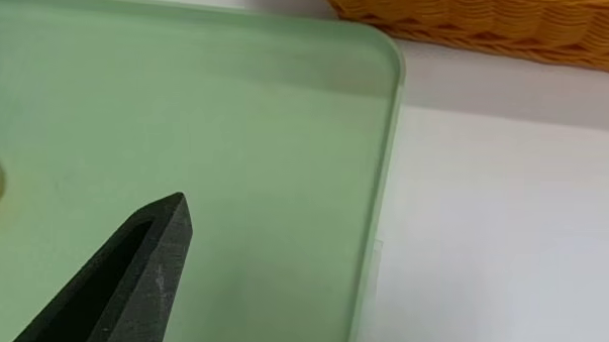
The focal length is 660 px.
**Question:** How far does the spot at pixel [70, 89] lie from the point of view of this shot?
(A) 0.195 m (B) 0.400 m (C) 0.819 m (D) 0.095 m
**Answer:** (B)

**Question:** From the camera, how far is the spot at pixel [510, 310]?
(A) 0.299 m (B) 0.137 m
**Answer:** (A)

**Question:** How far apart are the spot at pixel [369, 195] and the spot at pixel [205, 84] in real space, point to point?
(A) 0.545 m (B) 0.119 m (C) 0.255 m
**Answer:** (B)

**Question:** distance camera the spot at pixel [285, 238]
(A) 0.174 m (B) 0.333 m
**Answer:** (B)

**Question:** For this image, is the spot at pixel [205, 84] less than 0.6 m away from the camera?
(A) Yes (B) No
**Answer:** (A)

**Question:** Check which of the spot at pixel [225, 333] and the spot at pixel [244, 7] is farther from the camera.
(A) the spot at pixel [225, 333] (B) the spot at pixel [244, 7]
**Answer:** (B)

**Question:** Estimate how far from the lens the spot at pixel [369, 195] is.
(A) 1.510 m (B) 0.340 m (C) 0.717 m (D) 3.181 m
**Answer:** (B)

